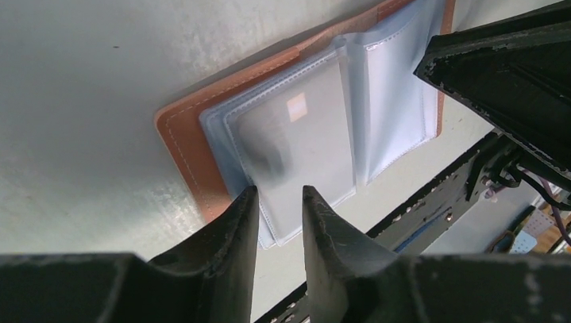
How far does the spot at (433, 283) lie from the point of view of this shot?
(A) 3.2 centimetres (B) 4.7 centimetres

(A)

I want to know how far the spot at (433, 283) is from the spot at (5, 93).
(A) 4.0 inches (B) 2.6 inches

(A)

